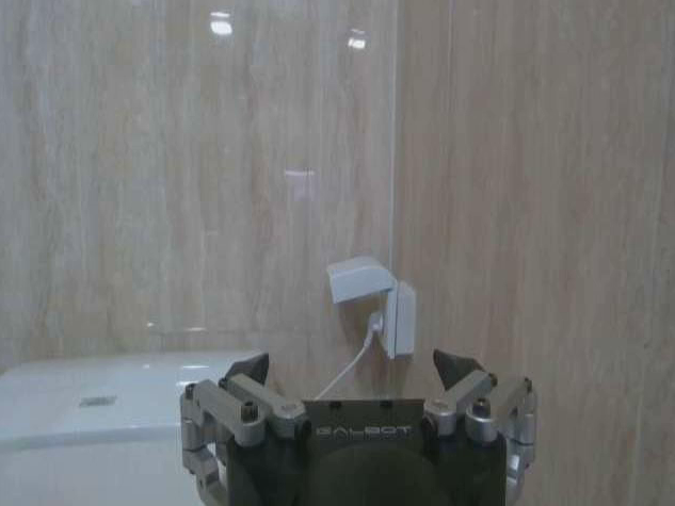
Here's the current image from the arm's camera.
Depth-wise, which is further back, pixel 440,279 or pixel 593,227? Return JSON. -> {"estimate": "pixel 440,279"}
i need the depth for pixel 164,86
Report lengths in inches. Return JSON. -> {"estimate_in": 25.5}
What's the depth to pixel 521,326? Report lengths in inches. Return JSON. -> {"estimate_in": 14.4}
Along the viewing direction, how far away is pixel 628,208? Report lengths in inches. Return JSON. -> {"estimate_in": 9.7}
Give the 3D distance separating pixel 440,279 and pixel 521,326. Report lengths in inches. Return JSON. -> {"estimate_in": 8.1}
